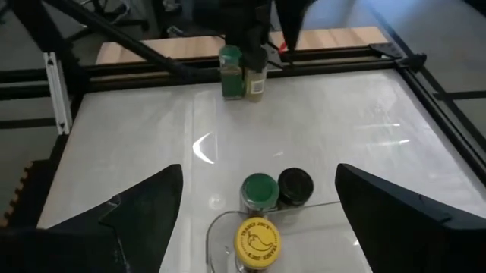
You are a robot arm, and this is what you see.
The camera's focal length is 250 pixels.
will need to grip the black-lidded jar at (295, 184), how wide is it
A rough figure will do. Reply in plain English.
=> 4cm or so.
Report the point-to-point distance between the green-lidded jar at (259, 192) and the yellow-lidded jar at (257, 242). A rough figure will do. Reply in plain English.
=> roughly 6cm
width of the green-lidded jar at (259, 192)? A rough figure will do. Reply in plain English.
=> 5cm
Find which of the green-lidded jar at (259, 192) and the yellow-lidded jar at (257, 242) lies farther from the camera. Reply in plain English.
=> The green-lidded jar is further away.
